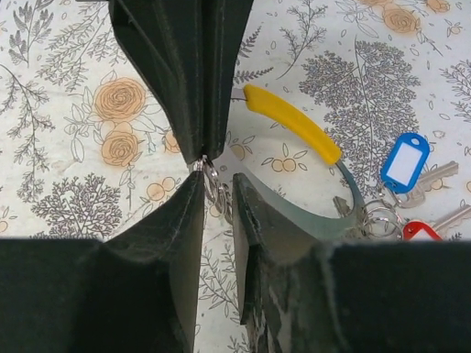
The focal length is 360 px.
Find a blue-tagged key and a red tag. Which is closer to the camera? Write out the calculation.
Blue-tagged key: pixel (406, 159), depth ≈ 23.8 cm
Red tag: pixel (419, 231), depth ≈ 21.5 cm
Comparison: 21.5 < 23.8
Answer: red tag
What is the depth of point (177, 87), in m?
0.15
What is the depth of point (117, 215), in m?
0.23
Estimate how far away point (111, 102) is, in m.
0.27
